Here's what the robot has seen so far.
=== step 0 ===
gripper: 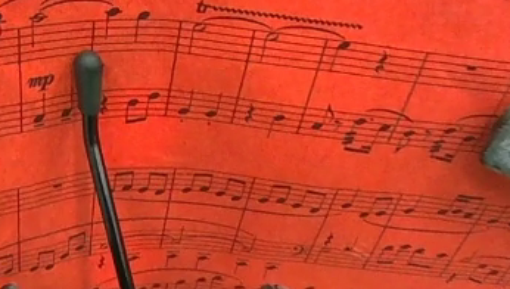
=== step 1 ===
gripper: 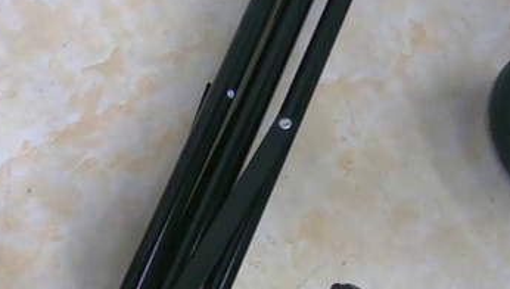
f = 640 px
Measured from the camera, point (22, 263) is 0.31 m away.
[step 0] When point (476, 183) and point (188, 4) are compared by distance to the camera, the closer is point (188, 4).
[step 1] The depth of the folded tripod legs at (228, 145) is 0.32 m.
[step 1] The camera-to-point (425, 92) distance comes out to 0.45 m.
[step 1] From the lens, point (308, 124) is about 0.41 m away.
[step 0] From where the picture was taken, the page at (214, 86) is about 0.14 m away.
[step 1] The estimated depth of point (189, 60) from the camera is 0.39 m.
